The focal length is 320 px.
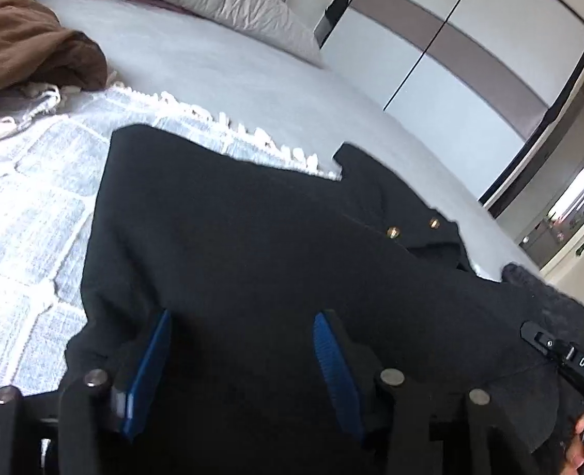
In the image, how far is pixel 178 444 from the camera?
9.1cm

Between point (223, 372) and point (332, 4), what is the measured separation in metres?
2.43

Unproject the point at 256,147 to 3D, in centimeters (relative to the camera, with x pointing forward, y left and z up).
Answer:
(31.3, 3.4, 9.1)

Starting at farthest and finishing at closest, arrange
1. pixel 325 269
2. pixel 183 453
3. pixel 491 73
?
pixel 491 73
pixel 325 269
pixel 183 453

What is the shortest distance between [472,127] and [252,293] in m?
1.92

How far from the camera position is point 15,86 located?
6.60 inches

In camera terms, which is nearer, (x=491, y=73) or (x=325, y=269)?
(x=325, y=269)

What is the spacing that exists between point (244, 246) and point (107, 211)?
6.8 centimetres

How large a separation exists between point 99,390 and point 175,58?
1.564 feet

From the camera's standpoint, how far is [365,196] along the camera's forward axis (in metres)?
0.29

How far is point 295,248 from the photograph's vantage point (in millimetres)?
169

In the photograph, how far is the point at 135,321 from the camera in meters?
0.11

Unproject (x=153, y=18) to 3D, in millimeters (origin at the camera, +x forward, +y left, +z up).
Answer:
(536, 282, 488)

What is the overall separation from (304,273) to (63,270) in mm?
119

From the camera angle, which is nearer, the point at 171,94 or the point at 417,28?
the point at 171,94

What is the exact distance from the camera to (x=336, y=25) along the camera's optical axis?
185.2cm

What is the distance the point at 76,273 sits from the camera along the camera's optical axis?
0.12 meters

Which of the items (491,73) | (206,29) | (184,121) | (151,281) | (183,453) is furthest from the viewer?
(491,73)

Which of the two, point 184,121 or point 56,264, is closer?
point 56,264

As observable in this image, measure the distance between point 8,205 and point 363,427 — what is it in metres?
0.19

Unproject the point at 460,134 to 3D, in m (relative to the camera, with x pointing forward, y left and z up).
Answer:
(1.624, -1.009, 0.594)

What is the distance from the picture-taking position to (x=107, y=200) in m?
0.13

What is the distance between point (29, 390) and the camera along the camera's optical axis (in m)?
0.08
